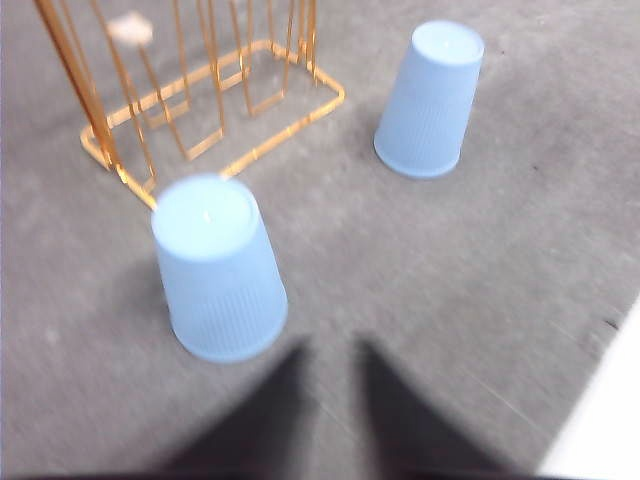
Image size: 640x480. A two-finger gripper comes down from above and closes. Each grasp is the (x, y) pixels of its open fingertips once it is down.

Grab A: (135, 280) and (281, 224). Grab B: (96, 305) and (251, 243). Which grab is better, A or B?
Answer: A

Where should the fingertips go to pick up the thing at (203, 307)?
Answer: [[142, 278], [285, 240]]

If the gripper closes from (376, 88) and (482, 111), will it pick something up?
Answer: No

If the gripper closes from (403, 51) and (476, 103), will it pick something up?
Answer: Yes

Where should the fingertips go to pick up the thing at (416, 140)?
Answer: [[385, 69], [487, 94]]

